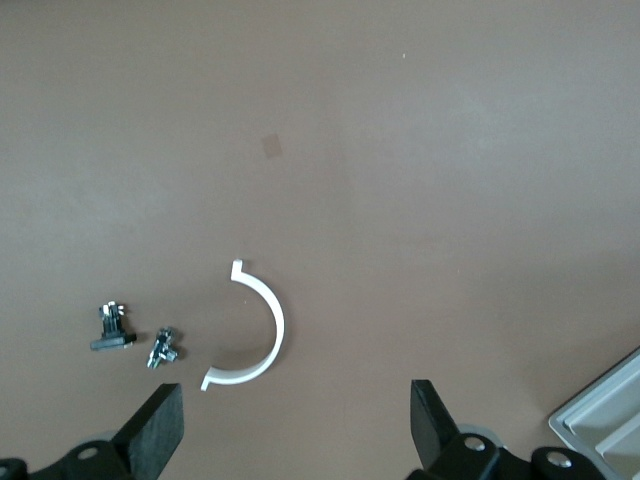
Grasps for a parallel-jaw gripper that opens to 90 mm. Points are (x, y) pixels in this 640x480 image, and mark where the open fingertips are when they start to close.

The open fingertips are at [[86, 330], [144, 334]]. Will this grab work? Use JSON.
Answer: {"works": true}

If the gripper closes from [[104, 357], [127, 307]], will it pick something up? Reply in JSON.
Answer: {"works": false, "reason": "slips"}

